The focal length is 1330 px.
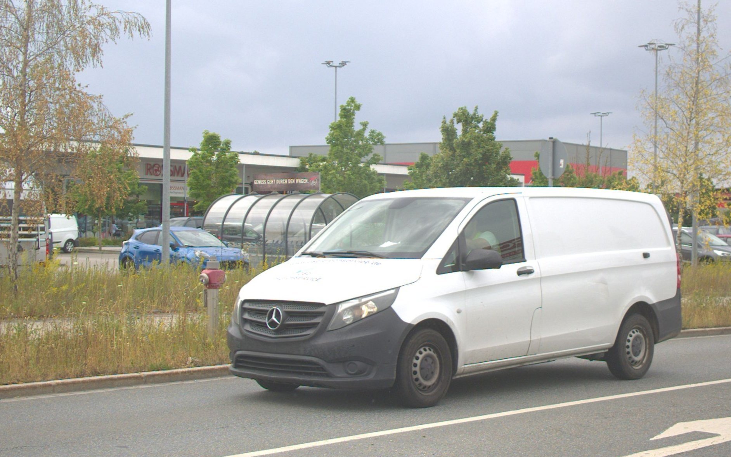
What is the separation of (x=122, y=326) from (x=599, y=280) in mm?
4932

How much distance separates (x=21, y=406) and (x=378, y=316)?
301 cm

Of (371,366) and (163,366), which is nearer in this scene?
(371,366)

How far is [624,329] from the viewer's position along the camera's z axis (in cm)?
1284

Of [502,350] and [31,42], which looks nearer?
[502,350]

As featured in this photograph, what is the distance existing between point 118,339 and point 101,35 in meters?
8.30

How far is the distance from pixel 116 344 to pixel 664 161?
72.3 ft

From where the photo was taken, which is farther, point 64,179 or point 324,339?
point 64,179

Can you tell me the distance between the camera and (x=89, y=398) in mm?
11480

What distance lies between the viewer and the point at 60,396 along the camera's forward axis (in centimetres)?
1154

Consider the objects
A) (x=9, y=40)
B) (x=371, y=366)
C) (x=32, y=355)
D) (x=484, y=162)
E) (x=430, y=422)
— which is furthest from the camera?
(x=484, y=162)

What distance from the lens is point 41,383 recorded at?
38.2ft

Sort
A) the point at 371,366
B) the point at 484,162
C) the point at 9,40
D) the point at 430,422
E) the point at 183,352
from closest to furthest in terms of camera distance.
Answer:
1. the point at 430,422
2. the point at 371,366
3. the point at 183,352
4. the point at 9,40
5. the point at 484,162

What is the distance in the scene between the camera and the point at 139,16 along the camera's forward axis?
69.3ft

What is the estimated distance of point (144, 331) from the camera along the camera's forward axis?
1348 centimetres

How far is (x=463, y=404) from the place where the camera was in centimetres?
1109

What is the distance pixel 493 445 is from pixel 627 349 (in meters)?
4.42

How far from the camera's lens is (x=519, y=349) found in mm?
11669

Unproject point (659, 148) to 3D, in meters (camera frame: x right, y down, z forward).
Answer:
(7.38, -2.01, 33.43)

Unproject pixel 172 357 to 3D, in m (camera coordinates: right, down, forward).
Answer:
(-1.91, 1.27, 13.18)

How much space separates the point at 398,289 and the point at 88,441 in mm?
3050

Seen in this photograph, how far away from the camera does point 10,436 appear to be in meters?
9.17

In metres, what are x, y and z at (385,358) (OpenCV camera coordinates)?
(0.16, 1.05, 10.89)
